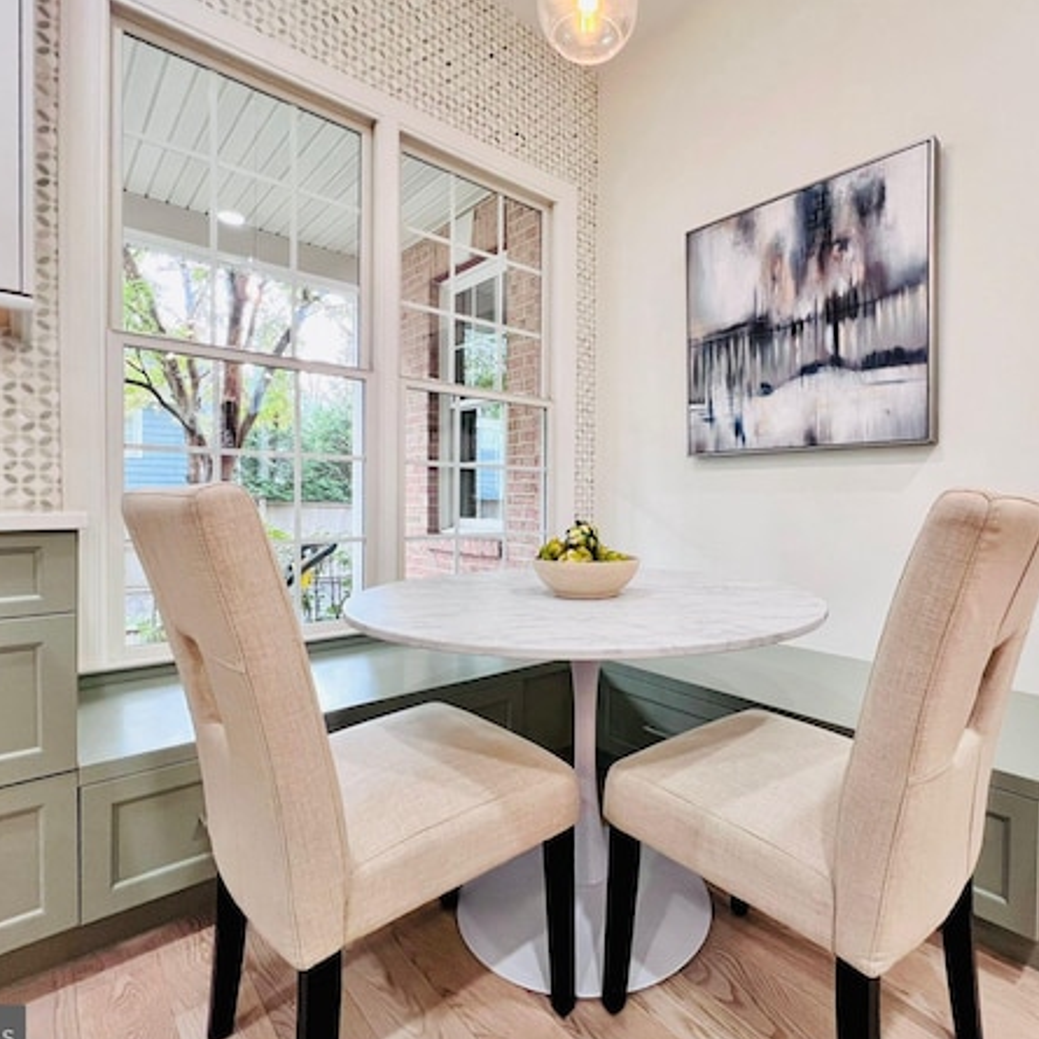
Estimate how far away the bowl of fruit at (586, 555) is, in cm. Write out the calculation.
Edges: (534, 561), (637, 561)
Physical size: about 23.6 cm
Size in pixels = 637 - 534 = 103 px
Focal length: about 650 px
Distance from the camera = focal length * physical size / size in pixels = 650 * 23.6 / 103 = 148.9 cm
